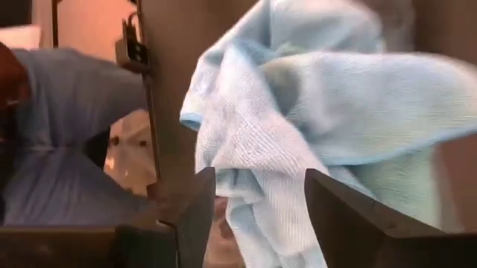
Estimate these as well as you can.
Tell me the horizontal and vertical moves to align the end effector with the cloth @ (303, 101).
A. left 0.030 m and down 0.022 m
B. right 0.030 m and up 0.022 m
C. right 0.030 m and down 0.022 m
D. left 0.030 m and up 0.022 m
Answer: B
Measured only along the gripper's pointing direction, how far away from the fingertips is the cloth @ (303, 101)?
A. 0.095 m
B. 0.055 m
C. 0.018 m
D. 0.032 m
Answer: B
